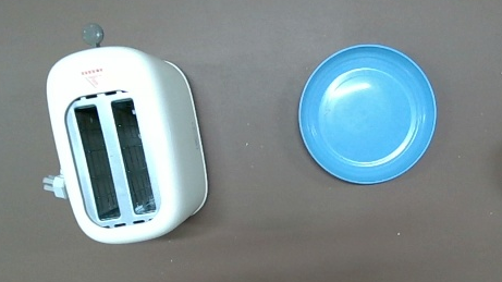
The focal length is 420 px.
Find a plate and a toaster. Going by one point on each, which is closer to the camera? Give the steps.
Plate: at (367, 112), depth ≈ 62.2 cm
Toaster: at (132, 180), depth ≈ 48.6 cm
Depths: 48.6 < 62.2
Closer: toaster
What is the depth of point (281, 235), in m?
0.650
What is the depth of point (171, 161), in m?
0.476
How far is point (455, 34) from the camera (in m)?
0.616
